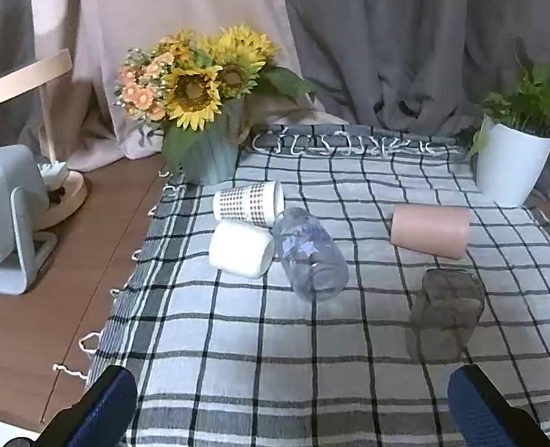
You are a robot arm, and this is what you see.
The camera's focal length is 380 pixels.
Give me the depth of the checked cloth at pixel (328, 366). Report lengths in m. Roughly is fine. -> 0.38 m
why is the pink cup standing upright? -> it's not, it's lying on its side
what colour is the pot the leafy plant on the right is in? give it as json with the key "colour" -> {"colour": "white"}
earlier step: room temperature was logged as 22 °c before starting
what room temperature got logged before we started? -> it was logged as 22 °c.
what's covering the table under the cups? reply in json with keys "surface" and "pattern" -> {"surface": "tablecloth", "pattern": "checked"}
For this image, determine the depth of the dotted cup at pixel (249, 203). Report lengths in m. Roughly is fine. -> 0.54 m
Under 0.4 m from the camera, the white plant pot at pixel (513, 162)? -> no
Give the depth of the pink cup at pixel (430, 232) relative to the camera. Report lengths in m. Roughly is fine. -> 0.49 m
